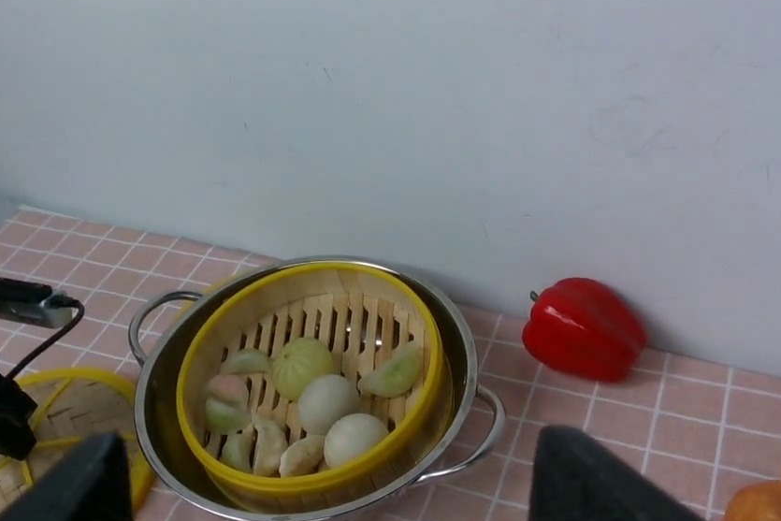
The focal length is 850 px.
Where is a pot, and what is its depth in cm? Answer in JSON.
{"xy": [170, 457], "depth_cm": 67.1}
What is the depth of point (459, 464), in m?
0.62
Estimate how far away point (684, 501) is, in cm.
61.4
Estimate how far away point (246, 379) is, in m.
0.71
